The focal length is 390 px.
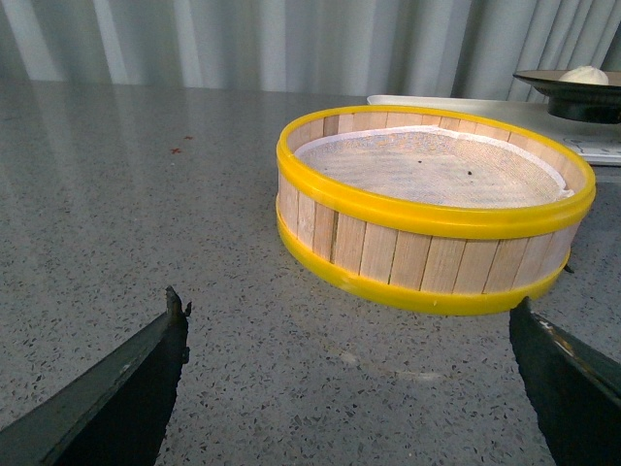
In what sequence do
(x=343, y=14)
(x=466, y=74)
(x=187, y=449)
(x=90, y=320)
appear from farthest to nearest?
(x=466, y=74) → (x=343, y=14) → (x=90, y=320) → (x=187, y=449)

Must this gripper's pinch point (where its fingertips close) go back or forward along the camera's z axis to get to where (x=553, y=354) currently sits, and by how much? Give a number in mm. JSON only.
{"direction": "back", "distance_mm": 19}

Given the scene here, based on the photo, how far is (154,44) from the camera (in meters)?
0.708

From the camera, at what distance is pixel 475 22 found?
2.250 ft

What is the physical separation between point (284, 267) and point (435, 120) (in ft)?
0.734

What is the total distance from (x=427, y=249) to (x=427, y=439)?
0.291 feet

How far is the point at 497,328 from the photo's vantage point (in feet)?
0.706

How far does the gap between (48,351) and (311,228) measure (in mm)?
150

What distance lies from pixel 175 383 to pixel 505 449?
13.7cm

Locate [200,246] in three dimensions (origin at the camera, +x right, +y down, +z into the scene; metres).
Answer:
(-0.077, 0.005, 0.271)

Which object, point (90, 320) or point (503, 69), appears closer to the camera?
point (90, 320)

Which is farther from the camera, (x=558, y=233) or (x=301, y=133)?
(x=301, y=133)

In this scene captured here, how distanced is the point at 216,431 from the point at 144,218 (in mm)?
193

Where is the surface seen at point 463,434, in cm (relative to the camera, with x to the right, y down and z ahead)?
(6.4, 8.1, 15.9)

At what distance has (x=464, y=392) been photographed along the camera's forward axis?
177mm

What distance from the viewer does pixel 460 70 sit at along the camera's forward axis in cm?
73.0

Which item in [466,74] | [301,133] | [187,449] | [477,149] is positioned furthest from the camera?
[466,74]

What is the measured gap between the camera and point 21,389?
16.9 cm

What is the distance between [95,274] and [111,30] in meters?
0.618

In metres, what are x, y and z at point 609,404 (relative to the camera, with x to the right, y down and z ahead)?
(0.055, 0.030, 0.070)

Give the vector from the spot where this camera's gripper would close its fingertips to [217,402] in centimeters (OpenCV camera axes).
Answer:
(-4.9, 5.0, 6.6)

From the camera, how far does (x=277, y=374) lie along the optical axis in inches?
7.15

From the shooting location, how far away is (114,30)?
671 millimetres

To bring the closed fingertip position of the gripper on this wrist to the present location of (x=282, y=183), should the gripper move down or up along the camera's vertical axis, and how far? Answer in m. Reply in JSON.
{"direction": "up", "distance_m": 0.058}

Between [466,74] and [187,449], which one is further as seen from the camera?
[466,74]

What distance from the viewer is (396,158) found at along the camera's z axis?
14.08 inches

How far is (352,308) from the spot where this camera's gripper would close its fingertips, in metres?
0.125
